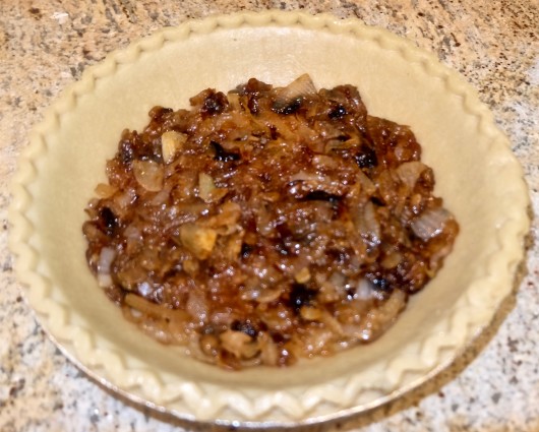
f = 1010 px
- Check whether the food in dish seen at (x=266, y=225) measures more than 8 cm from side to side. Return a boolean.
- true
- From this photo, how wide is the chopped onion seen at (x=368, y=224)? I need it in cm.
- 1.0 cm
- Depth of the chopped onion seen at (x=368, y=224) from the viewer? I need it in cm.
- 47.0 cm
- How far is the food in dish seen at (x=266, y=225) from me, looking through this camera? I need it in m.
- 0.470 m
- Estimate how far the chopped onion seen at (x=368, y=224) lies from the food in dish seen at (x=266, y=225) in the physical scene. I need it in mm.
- 48 mm
